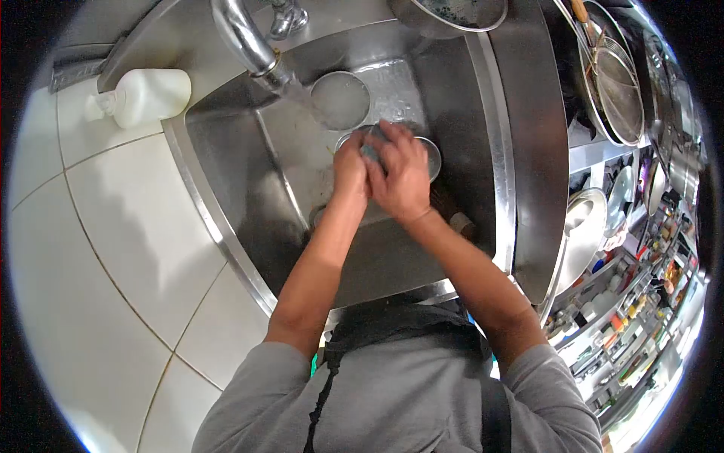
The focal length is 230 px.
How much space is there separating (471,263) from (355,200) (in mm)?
207

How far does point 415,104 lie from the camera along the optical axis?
62.3 cm

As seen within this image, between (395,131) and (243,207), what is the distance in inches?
14.12

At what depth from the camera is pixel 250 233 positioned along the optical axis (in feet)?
1.56

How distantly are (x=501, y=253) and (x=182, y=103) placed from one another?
2.365 ft

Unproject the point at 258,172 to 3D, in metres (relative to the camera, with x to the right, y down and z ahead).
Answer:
(-0.272, -0.129, 0.566)

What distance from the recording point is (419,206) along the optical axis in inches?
14.14

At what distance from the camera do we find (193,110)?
310mm

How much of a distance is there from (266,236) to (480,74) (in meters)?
0.58

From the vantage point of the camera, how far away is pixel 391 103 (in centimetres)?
62.6

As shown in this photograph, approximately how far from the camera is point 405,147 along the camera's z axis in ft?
1.14

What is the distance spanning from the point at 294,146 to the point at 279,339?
21.89 inches

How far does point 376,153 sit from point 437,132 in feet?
1.21

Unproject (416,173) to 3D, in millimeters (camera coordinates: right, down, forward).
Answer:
(89, -75, 354)

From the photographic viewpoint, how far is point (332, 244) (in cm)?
35.7

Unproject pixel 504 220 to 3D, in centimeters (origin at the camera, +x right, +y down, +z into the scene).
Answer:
(30.1, -0.3, 41.7)

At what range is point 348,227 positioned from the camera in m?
0.37

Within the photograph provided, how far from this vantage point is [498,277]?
0.976 ft
